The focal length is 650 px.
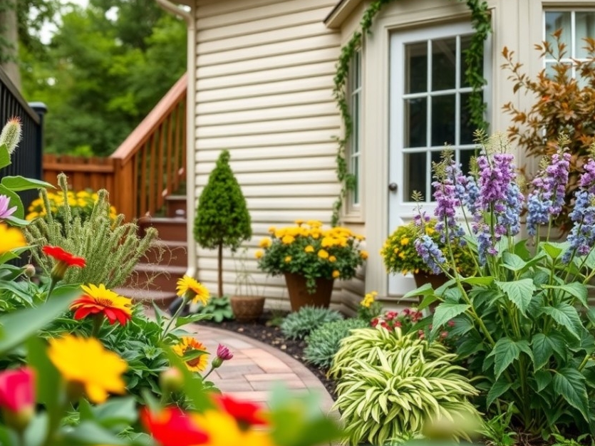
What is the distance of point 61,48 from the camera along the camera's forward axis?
15.0 metres

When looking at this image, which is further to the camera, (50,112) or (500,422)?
(50,112)

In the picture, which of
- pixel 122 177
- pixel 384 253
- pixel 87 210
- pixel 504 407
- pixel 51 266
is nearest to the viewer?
pixel 51 266

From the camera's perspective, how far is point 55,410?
558 mm

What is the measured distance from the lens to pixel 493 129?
445 cm

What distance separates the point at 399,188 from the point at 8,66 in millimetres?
6004

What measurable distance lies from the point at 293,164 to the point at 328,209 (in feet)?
1.67

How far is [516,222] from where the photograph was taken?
2.78 metres

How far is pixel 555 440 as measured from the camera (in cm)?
256

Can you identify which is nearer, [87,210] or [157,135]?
[87,210]

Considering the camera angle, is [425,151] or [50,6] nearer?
[425,151]

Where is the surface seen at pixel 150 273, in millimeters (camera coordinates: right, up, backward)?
(-1370, -475, -5985)

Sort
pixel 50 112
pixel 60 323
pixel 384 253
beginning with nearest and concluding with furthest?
pixel 60 323 < pixel 384 253 < pixel 50 112

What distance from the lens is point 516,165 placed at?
437 cm

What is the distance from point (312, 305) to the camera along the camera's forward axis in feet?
16.3

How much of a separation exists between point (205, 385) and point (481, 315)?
1465 mm

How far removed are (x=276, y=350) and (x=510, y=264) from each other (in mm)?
1859

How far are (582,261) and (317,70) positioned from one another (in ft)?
10.8

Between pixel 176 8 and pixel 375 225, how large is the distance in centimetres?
300

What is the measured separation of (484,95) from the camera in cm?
451

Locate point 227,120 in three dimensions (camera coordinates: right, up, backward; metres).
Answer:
(-0.66, 0.97, -6.03)

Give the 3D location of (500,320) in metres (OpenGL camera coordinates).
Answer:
(0.84, -0.40, -2.74)

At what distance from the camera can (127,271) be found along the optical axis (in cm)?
237
